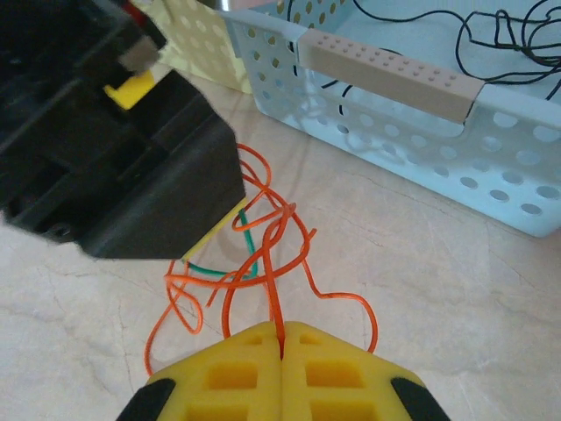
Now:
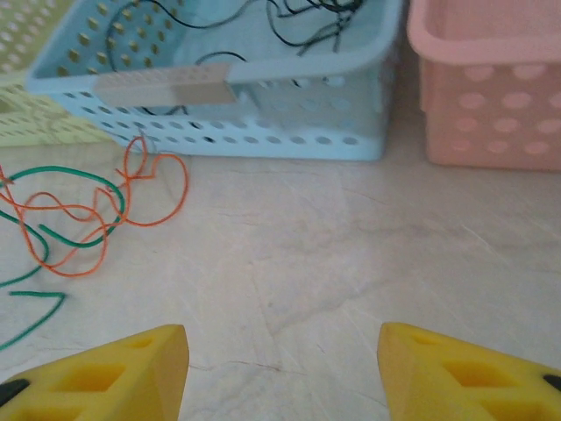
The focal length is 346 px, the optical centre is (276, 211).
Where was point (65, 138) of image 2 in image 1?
[193, 67]
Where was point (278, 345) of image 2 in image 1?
hidden
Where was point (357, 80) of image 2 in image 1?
out of view
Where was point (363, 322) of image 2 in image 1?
[478, 403]
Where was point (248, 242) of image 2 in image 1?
[366, 260]
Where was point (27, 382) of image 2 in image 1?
on the gripper
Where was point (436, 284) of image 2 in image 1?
out of view
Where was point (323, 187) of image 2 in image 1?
[466, 238]
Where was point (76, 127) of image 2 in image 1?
[214, 63]
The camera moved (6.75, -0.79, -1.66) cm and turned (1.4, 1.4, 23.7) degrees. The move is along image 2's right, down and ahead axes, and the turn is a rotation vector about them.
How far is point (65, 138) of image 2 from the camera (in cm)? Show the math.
In image 1: (193, 67)
Lens distortion: small
Corrected for the turn = (193, 67) rotated by (-1.4, -1.4, -23.7) degrees = (136, 122)
Parallax in x = 136 - 65 = 71 px
Pixels from centre = 136 - 276 = -140 px
Depth = (focal length * move right - pixels from centre * move ahead) / parallax = (346 * 6.75 - (-140) * (-1.66)) / 71 = (2335.5 - 232.4) / 71 = 2103.1 / 71 = 29.6 cm
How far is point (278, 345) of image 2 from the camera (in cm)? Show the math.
In image 1: hidden, so can't triangulate
Depth ~ 17.1 cm
